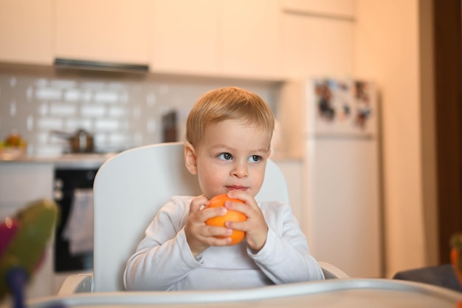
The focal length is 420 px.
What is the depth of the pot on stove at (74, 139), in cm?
302.3
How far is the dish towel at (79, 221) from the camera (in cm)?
252.0
